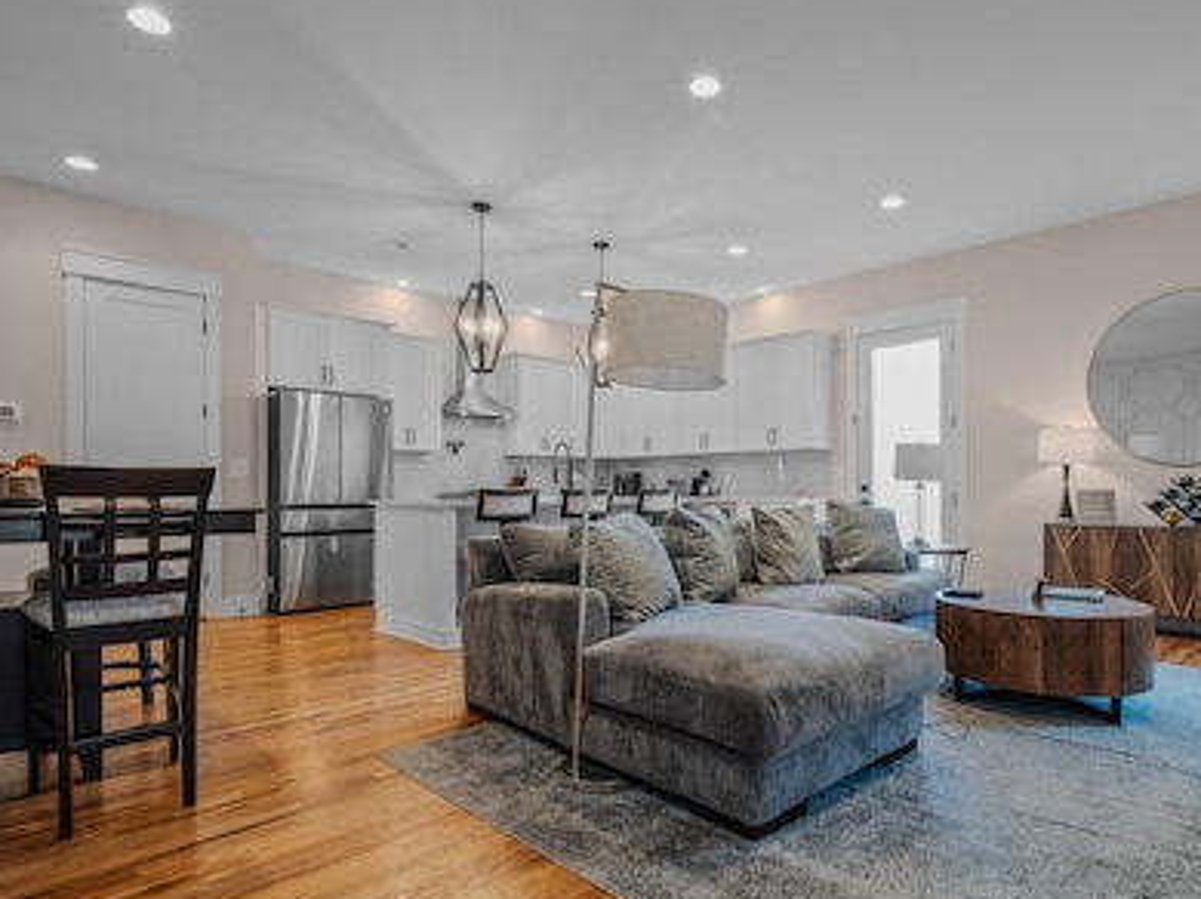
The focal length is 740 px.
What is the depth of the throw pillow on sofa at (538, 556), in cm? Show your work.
Edge pixels: (501, 550), (577, 550)
True size ~ 29.3 cm
Size in pixels = 577 - 501 = 76 px
Distance = focal length * true size / size in pixels = 740 * 29.3 / 76 = 285.3 cm
